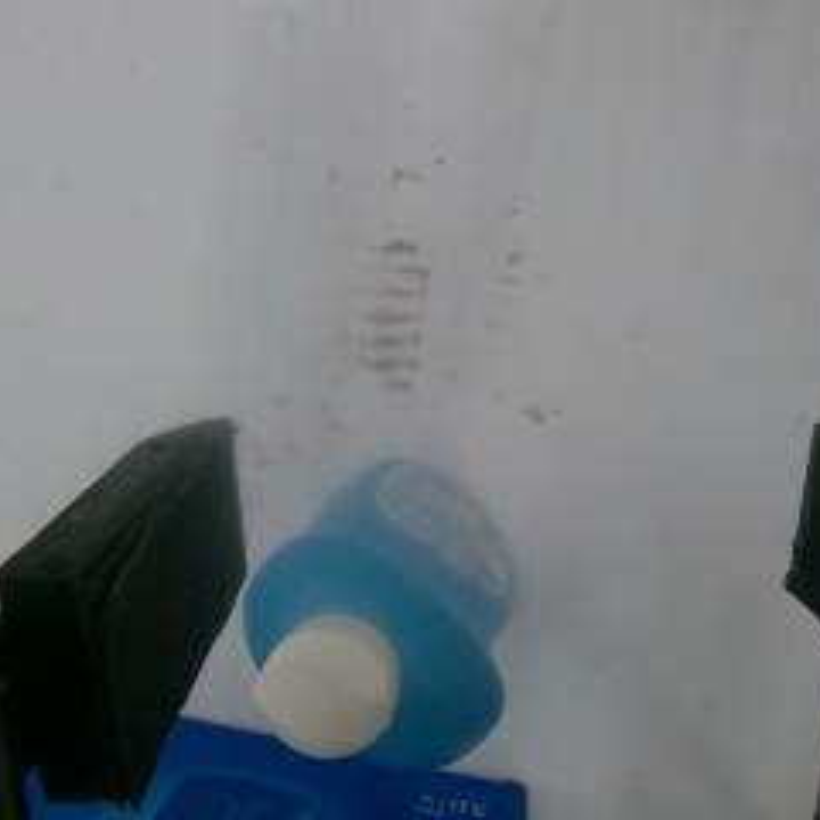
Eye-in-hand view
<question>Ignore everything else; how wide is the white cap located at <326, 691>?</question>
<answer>Approx. 3.3 cm.</answer>
